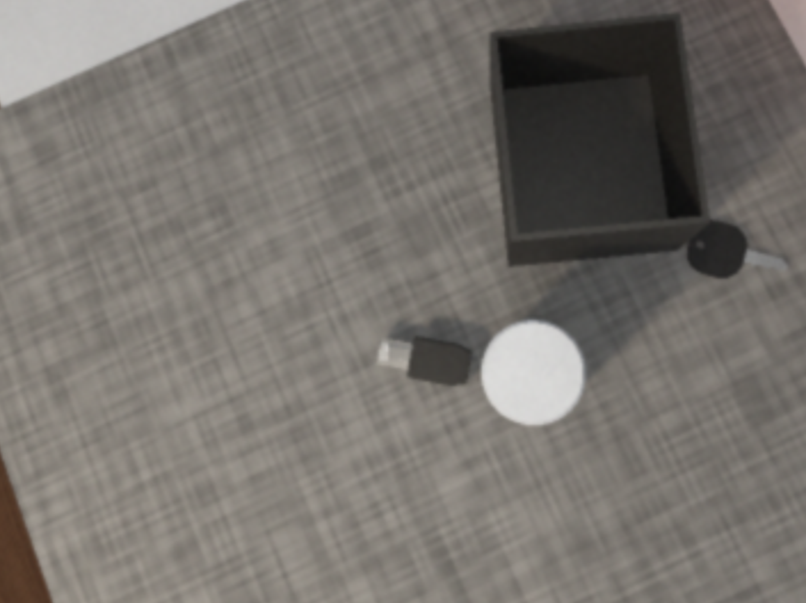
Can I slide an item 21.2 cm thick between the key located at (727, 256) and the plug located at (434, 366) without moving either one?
no
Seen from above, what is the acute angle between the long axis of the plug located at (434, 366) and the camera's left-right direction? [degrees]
11
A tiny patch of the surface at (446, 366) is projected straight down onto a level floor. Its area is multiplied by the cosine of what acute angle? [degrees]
2
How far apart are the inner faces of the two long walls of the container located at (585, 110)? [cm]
7.2
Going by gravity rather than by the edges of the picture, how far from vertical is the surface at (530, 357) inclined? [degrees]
90
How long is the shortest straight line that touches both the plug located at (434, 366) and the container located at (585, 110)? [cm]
4.2
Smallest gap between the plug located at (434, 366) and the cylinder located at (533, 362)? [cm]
0.7
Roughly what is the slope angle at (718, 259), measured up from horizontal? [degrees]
1
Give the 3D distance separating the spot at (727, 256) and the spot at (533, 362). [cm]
12.6
